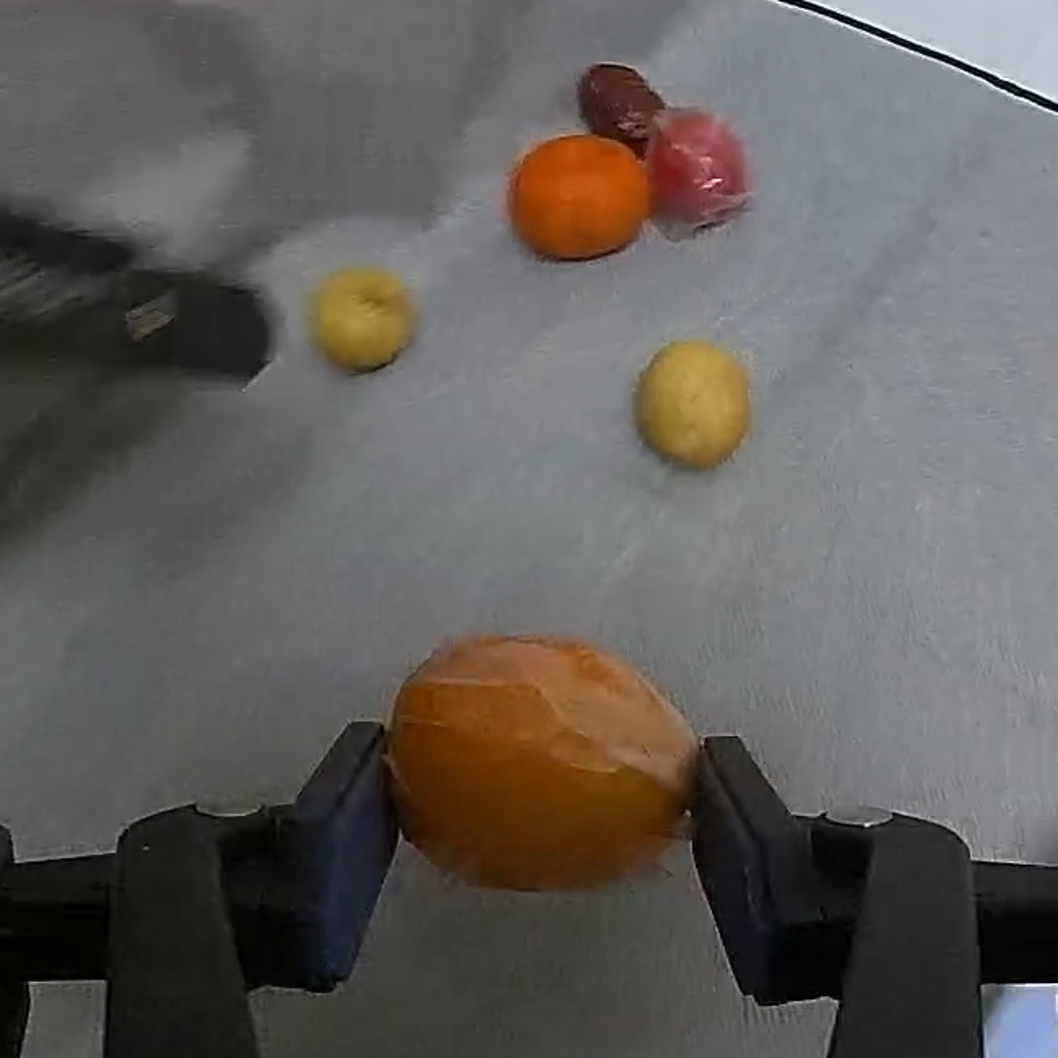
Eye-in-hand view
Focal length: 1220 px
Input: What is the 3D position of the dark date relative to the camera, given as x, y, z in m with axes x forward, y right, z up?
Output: 0.348, 0.020, 0.111
